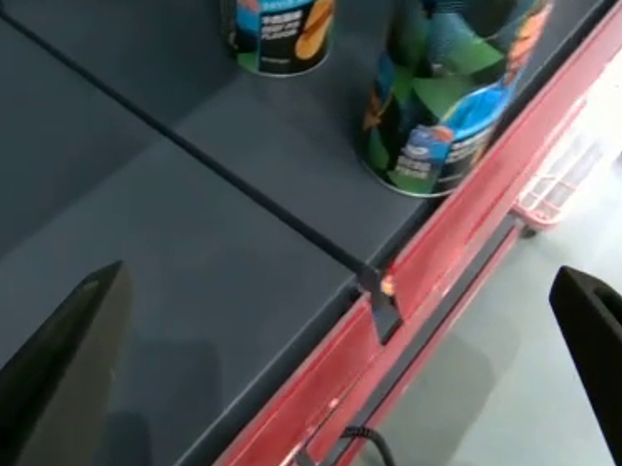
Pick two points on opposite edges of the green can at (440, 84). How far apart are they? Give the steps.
Real span ≈ 6.2 cm
Edges: (379, 64), (505, 106)
Span in pixels = √((505 - 379)² + (106 - 64)²) = 133 px
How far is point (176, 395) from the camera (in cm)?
23.6
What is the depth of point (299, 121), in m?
0.32
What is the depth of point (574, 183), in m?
1.54
